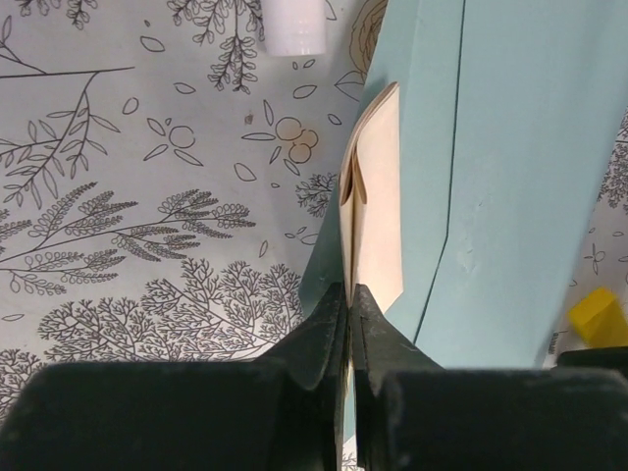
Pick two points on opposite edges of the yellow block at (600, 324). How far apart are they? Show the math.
True size ~ 2.9 cm
Edge pixels: (579, 335), (623, 313)
Size in pixels = sqrt((623 - 579)**2 + (335 - 313)**2) = 49 px
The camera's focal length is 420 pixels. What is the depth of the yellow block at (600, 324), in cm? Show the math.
Distance from the camera = focal length * true size / size in pixels = 420 * 2.9 / 49 = 24.9 cm
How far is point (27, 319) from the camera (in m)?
0.15
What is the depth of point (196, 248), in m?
0.16
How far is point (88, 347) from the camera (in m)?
0.16
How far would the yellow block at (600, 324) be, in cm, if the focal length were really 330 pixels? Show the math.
Distance from the camera = focal length * true size / size in pixels = 330 * 2.9 / 49 = 19.5 cm
